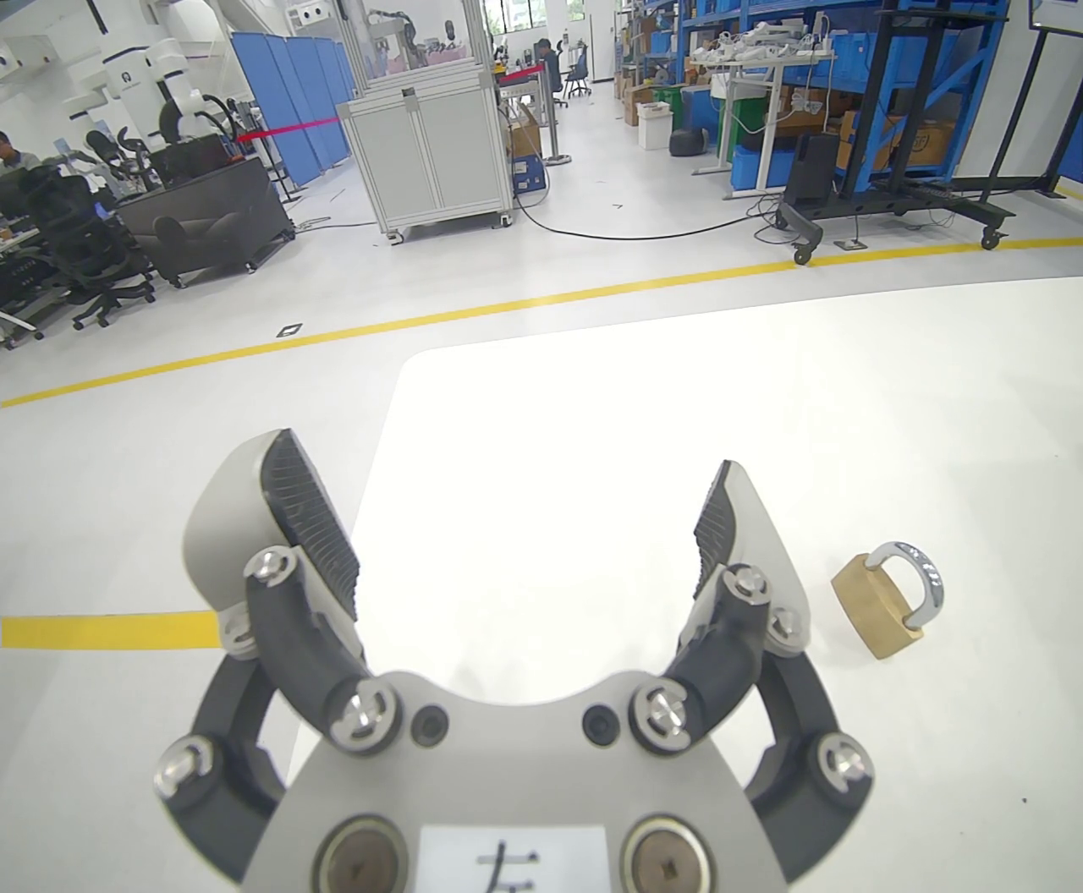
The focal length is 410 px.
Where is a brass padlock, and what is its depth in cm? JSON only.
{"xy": [874, 603], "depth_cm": 20.4}
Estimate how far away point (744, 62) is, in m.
2.043
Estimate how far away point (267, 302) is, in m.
2.565
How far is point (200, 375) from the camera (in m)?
2.032
